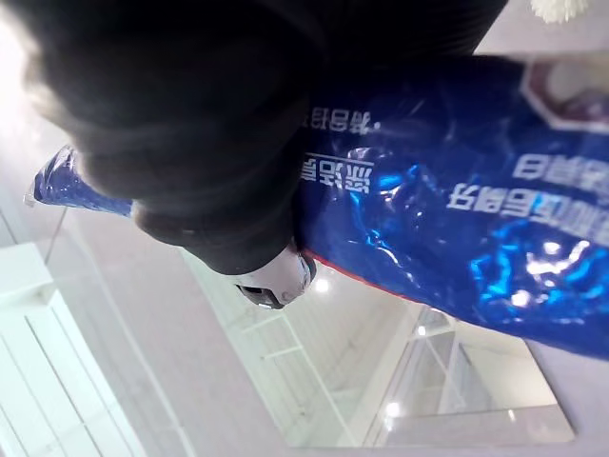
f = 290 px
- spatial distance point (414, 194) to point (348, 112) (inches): 1
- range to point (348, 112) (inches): 3
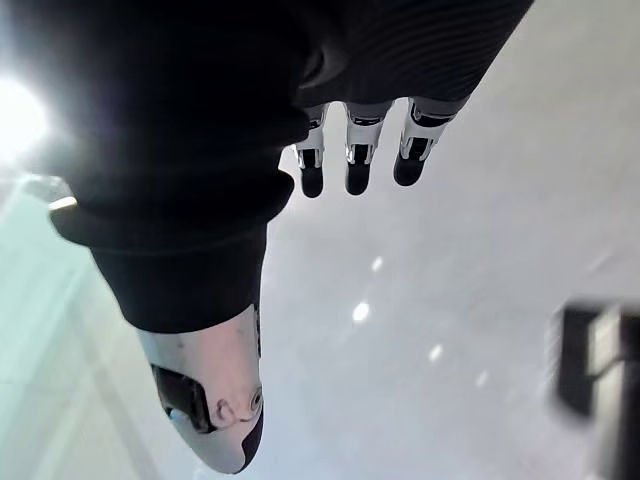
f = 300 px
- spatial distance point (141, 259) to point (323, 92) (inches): 2
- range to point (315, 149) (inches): 6
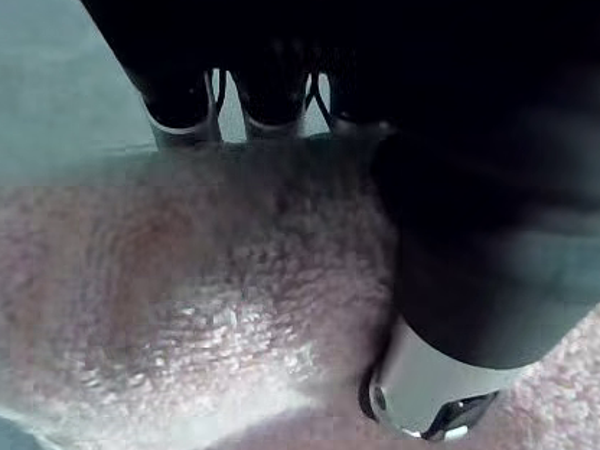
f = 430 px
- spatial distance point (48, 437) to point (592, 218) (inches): 5
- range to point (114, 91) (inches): 7
